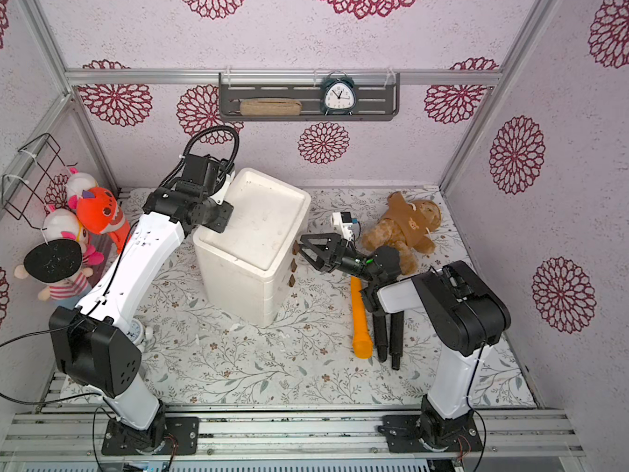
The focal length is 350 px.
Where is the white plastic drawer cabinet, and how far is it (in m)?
(247, 268), 0.734 m
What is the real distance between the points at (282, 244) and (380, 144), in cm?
59.3
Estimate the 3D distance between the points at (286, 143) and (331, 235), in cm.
47.4
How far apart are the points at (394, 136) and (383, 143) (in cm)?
4.0
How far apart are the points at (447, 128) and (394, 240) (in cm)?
41.7
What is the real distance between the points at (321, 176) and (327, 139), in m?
0.155
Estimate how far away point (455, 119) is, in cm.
108.0
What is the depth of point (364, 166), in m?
1.227
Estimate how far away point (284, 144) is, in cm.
114.9
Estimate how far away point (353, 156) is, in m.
1.190
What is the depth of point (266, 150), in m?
1.169
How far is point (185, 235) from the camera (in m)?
0.567
